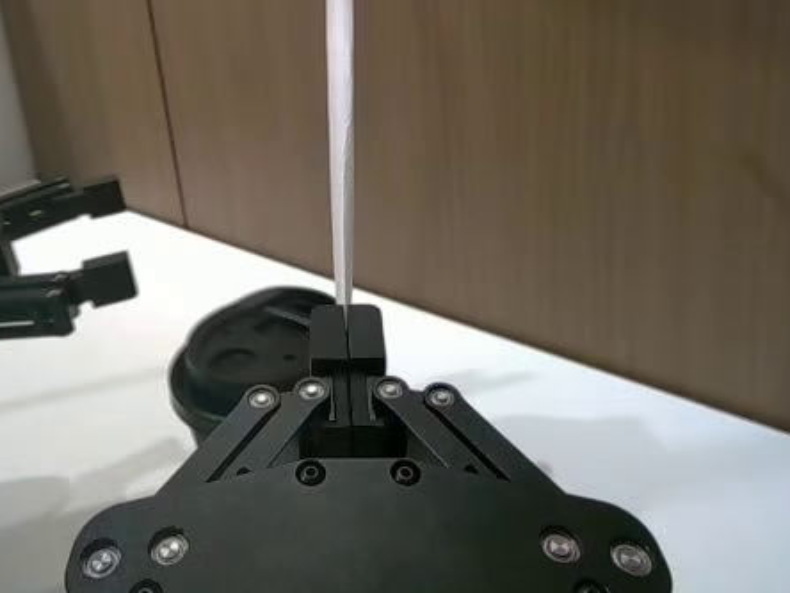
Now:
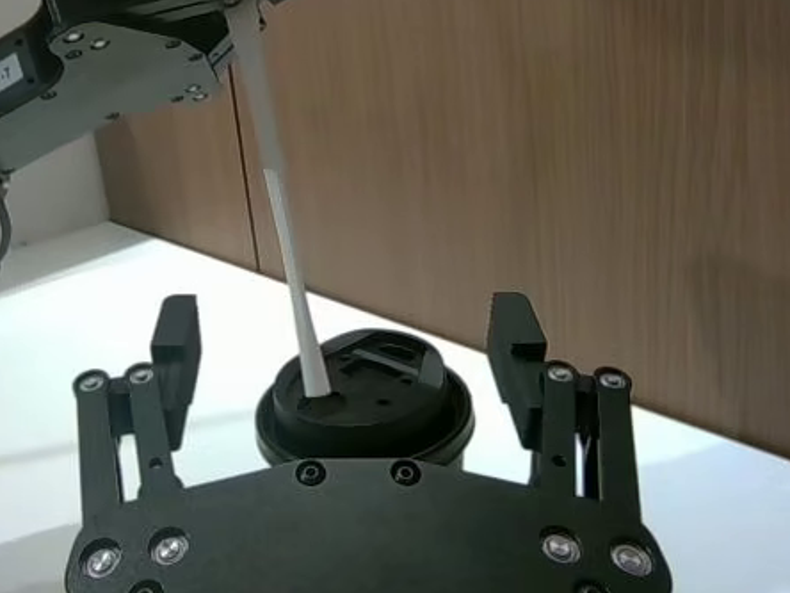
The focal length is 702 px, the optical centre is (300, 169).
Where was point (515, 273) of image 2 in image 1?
[429, 228]
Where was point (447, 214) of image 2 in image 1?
[366, 170]
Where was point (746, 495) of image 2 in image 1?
[627, 426]
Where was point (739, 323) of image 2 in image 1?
[628, 271]
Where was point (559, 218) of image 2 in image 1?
[470, 174]
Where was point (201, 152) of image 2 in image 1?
[126, 107]
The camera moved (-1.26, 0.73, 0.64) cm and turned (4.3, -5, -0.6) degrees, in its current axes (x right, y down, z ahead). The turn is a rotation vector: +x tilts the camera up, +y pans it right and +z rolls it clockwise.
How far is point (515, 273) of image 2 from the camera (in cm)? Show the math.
In image 1: (429, 228)
Lens distortion: small
With the camera's turn undone = (429, 228) rotated by (-4.3, 5, 0.6) degrees = (494, 285)
Parallax in x = 494 - 515 = -21 px
Pixels from centre = 494 - 300 = 194 px
Depth = (focal length * move right - pixels from centre * move ahead) / parallax = (702 * (-1.26) - 194 * 0.64) / (-21) = (-884.52 - 124.16) / (-21) = -1008.68 / (-21) = 48.0 cm
